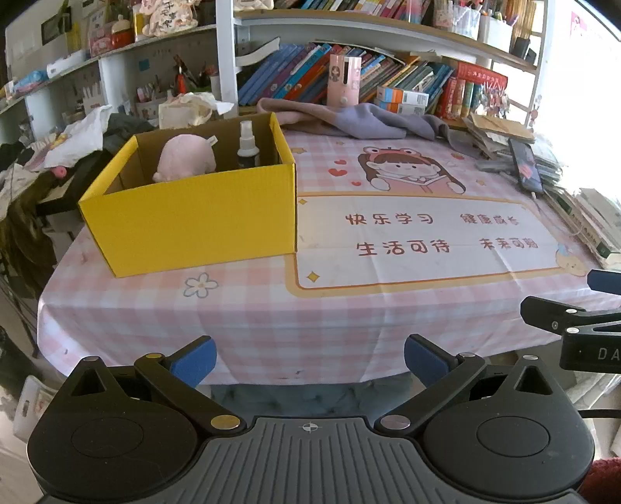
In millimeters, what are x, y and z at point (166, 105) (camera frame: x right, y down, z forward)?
(-308, -344, 487)

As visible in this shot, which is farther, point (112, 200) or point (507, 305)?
point (507, 305)

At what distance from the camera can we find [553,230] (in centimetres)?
42.6

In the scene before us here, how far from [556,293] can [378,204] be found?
0.317 meters

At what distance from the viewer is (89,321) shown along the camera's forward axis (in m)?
0.288

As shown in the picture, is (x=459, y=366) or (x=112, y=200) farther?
(x=112, y=200)

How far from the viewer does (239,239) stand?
31.3cm

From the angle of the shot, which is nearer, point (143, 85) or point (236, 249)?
point (236, 249)

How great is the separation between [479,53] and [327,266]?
941 mm

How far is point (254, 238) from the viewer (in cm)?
31.8

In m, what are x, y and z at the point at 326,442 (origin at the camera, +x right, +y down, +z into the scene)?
(0.003, 0.037, 0.054)

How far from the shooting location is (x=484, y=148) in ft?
2.127

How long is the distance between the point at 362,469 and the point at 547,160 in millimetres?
859

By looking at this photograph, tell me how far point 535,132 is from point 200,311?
3.531ft

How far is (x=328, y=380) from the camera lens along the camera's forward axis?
0.387m

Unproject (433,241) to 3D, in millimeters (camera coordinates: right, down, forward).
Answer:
(169, -36, 375)

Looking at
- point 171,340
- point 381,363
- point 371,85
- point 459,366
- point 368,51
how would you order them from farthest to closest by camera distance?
1. point 371,85
2. point 368,51
3. point 381,363
4. point 171,340
5. point 459,366

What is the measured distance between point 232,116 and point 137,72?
20.76 inches

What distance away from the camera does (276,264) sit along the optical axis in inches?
13.14

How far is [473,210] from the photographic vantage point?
1.461 feet

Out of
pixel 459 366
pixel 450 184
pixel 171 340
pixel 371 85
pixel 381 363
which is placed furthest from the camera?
pixel 371 85

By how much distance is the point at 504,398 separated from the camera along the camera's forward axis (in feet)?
0.196

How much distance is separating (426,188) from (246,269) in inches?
14.12
